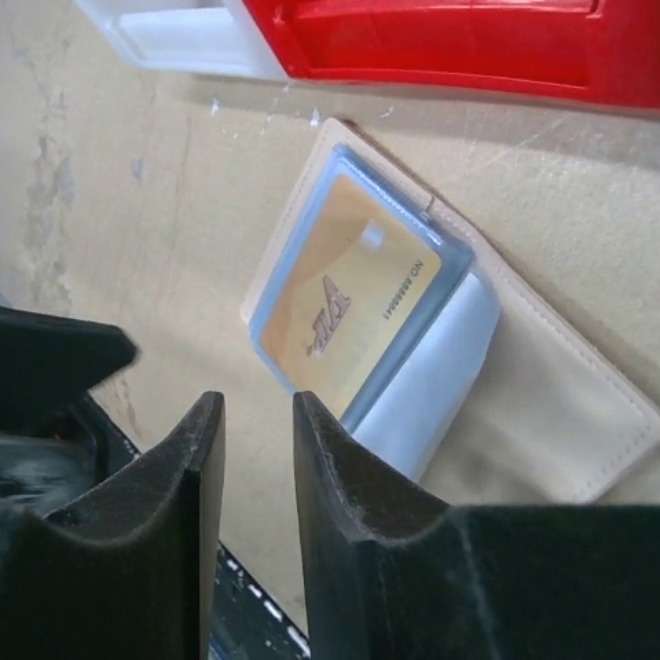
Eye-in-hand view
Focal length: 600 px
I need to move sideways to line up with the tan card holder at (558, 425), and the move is 0.091m to the right.
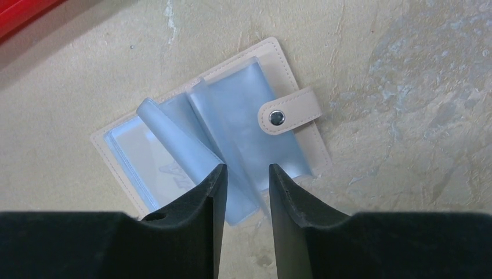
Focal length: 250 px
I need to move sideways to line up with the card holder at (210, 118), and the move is 0.027m to the left.
